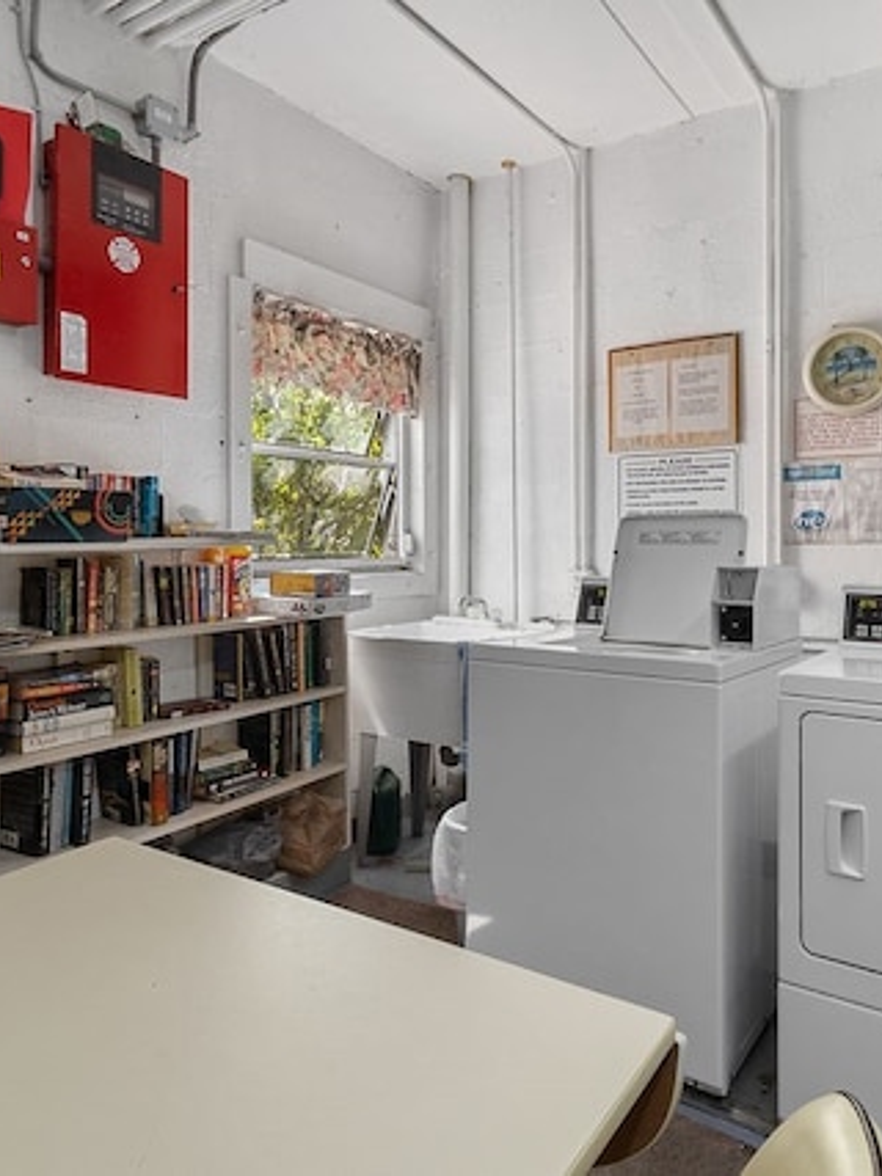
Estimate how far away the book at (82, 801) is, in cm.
246.9
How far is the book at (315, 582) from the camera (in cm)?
311.5
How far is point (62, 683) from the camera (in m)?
2.395
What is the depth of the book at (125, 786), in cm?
260.7
